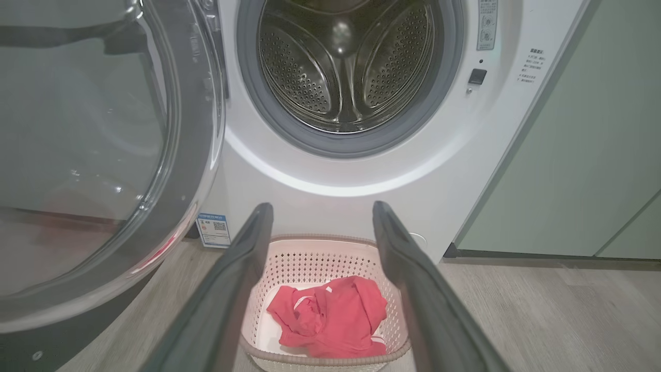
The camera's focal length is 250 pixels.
Estimate how far from the lens the basket at column 320, row 253 is.
About 57.5cm.

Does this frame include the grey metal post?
No.

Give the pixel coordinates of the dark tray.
Dark tray not visible.

